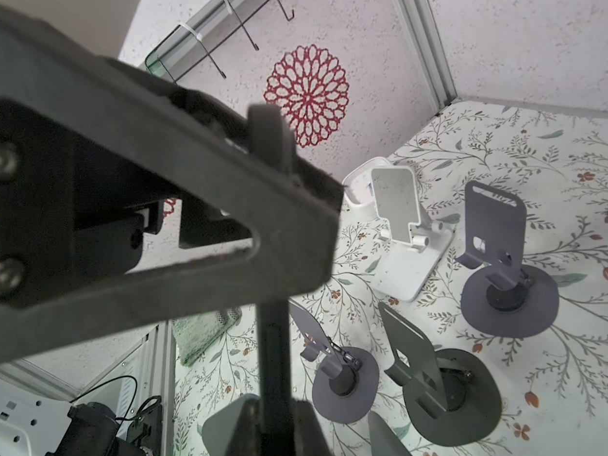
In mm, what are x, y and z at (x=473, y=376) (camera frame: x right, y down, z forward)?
(158, 131, 319)

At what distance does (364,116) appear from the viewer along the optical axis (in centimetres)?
68.9

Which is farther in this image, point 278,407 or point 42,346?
point 278,407

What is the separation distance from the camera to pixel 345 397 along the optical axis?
14.59 inches

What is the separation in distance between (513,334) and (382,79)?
0.51 meters

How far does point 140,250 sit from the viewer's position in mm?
98

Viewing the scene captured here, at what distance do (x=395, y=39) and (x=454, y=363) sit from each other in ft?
1.85

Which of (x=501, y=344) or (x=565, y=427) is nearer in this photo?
(x=565, y=427)

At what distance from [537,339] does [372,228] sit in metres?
0.26

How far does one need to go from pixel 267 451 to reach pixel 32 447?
408 millimetres

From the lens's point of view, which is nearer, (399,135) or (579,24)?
(579,24)

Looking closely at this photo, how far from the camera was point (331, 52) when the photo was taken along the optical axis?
24.36 inches

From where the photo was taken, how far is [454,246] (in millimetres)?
434

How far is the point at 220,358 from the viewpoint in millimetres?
532

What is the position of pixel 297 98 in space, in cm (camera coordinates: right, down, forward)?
(-1.6, -23.1, 62.9)

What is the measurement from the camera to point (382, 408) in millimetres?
345

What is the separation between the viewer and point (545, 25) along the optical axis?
0.47 m

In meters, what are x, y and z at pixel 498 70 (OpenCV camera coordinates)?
(0.319, -0.243, 0.576)

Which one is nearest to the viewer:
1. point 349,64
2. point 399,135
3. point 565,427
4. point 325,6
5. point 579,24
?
point 565,427

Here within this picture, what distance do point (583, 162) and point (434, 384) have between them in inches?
13.00

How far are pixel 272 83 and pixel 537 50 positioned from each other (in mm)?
405

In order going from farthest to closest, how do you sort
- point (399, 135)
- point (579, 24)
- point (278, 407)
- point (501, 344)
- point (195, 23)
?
point (399, 135) → point (195, 23) → point (579, 24) → point (501, 344) → point (278, 407)

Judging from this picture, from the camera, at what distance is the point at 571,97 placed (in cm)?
49.9
